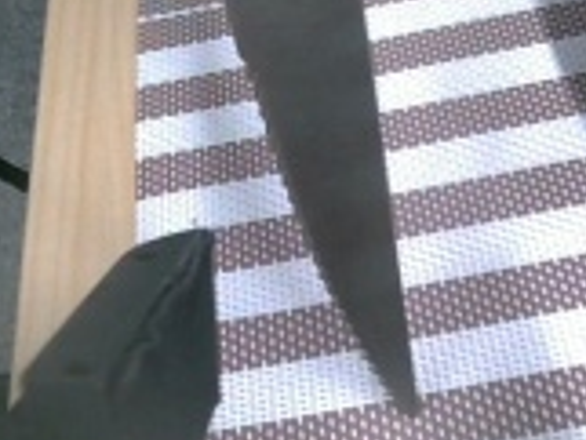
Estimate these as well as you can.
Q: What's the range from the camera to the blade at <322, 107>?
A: 119 mm.
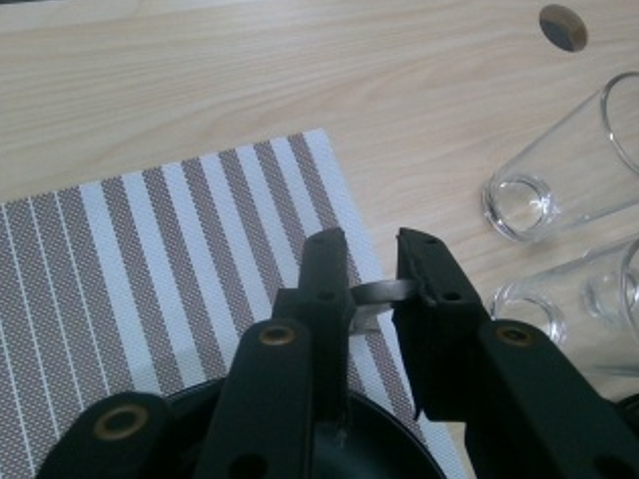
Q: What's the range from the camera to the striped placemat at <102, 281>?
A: 236 mm.
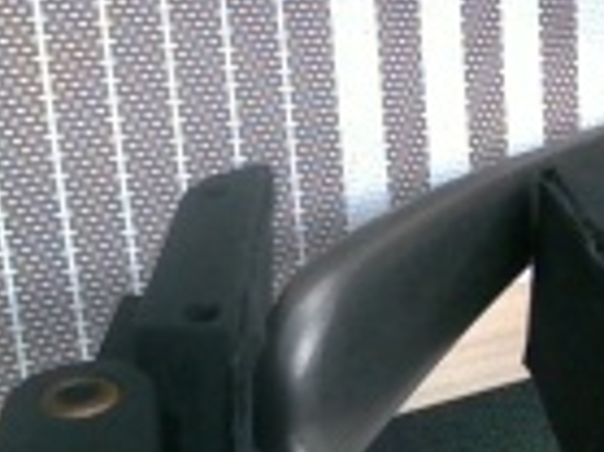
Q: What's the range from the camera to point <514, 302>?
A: 245 mm.
